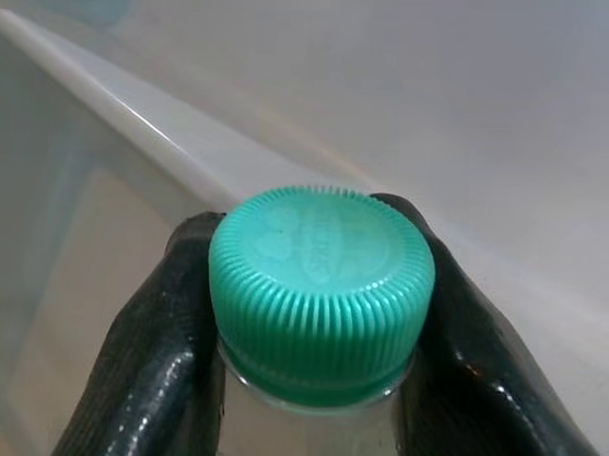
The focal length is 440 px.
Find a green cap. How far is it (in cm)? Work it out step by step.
Location: (323, 272)
Edges: (211, 296), (430, 296)
Size in pixels = 430 - 211 = 219 px
Physical size: about 3.1 cm
Distance = focal length * physical size / size in pixels = 440 * 3.1 / 219 = 6.2 cm
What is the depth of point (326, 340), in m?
0.057
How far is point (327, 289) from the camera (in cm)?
5.9
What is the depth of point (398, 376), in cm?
6.3
